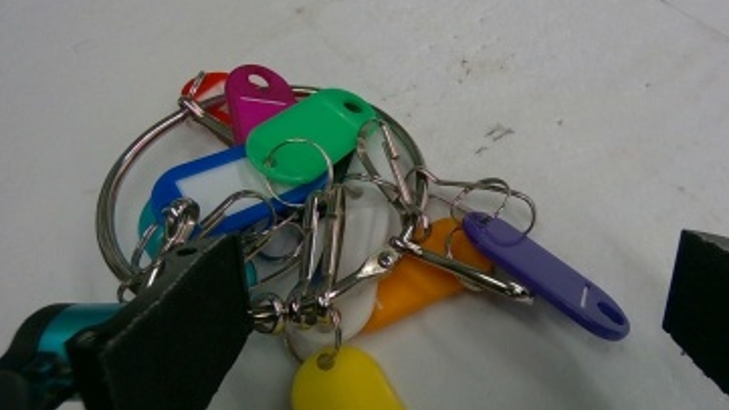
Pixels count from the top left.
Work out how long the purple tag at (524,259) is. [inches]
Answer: It measures roughly 1.8 in.
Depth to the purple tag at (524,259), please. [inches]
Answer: About 4.2 in.
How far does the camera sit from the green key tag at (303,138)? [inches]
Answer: Its depth is about 4.8 in.
